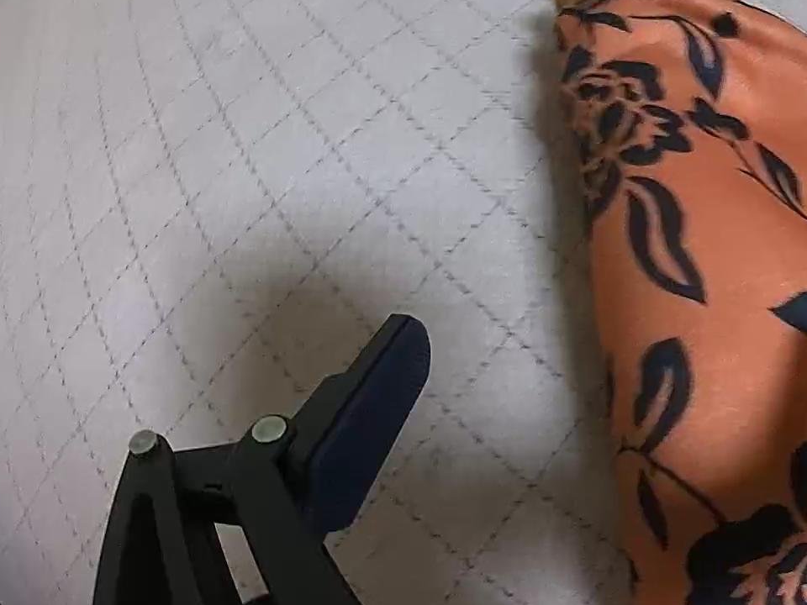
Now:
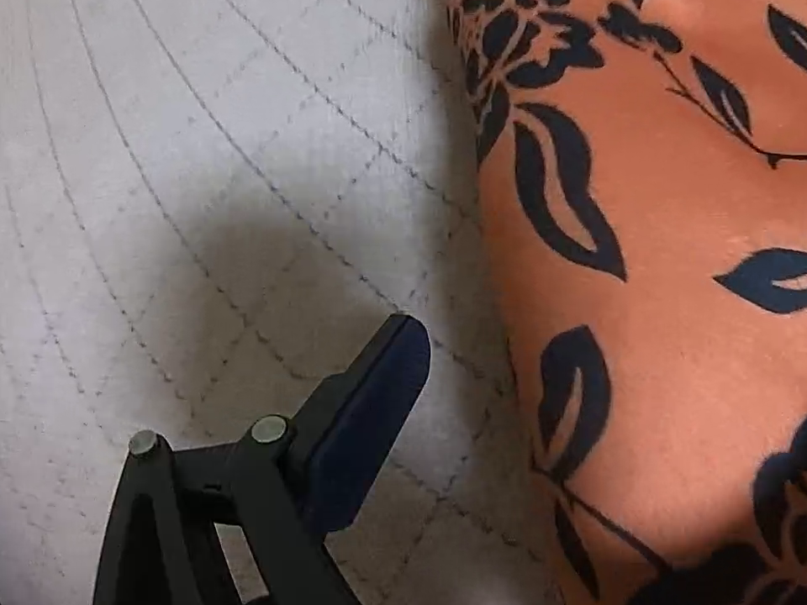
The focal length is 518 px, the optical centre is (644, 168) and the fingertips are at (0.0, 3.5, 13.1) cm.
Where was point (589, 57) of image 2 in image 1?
[681, 143]
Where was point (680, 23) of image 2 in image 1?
[748, 115]
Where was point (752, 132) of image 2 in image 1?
[802, 203]
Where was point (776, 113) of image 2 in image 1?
out of view
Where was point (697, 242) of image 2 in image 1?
[758, 283]
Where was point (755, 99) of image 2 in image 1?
[805, 177]
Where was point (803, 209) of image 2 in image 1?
out of view
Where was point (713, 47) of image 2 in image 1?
[773, 135]
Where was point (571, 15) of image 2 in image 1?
[666, 108]
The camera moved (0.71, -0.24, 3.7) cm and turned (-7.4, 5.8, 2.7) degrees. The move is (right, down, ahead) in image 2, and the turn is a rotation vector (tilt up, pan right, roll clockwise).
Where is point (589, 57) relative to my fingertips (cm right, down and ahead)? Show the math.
Same point in image 1: (681, 143)
Lens distortion: small
Corrected for the turn = (681, 143) rotated by (7.4, -5.8, -2.7) degrees = (626, 75)
Disparity in x = 626 - 589 = 37 px
Pixels from centre = 626 - 644 = -18 px
Depth = (focal length * move right - pixels from centre * move ahead) / disparity = (518 * 0.71 - (-18) * 3.7) / 37 = (367.78 - (-66.6)) / 37 = 434.38 / 37 = 11.7 cm
Right of the camera = (x - centre x) * depth / focal length = (589 - 644) * 11.7 / 518 = -1.2 cm
Down from the camera = (y - centre y) * depth / focal length = (57 - 168) * 11.7 / 518 = -2.5 cm
Offset = (right, down, depth) - fingertips = (-1.2, -2.5, 11.7) - (0.0, 3.5, 13.1) = (-1.2, -6.0, -1.4) cm
Between the fingers? no
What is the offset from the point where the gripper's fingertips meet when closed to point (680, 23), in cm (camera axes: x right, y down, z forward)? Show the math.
Same point in image 1: (748, 115)
Lens distortion: too large to triangulate
Estimated depth: about 14.7 cm
Right of the camera = (x - centre x) * depth / focal length = (680 - 644) * 14.7 / 518 = 1.0 cm
Down from the camera = (y - centre y) * depth / focal length = (23 - 168) * 14.7 / 518 = -4.1 cm
Offset = (right, down, depth) - fingertips = (1.0, -4.1, 14.7) - (0.0, 3.5, 13.1) = (1.0, -7.6, 1.6) cm
Between the fingers? no
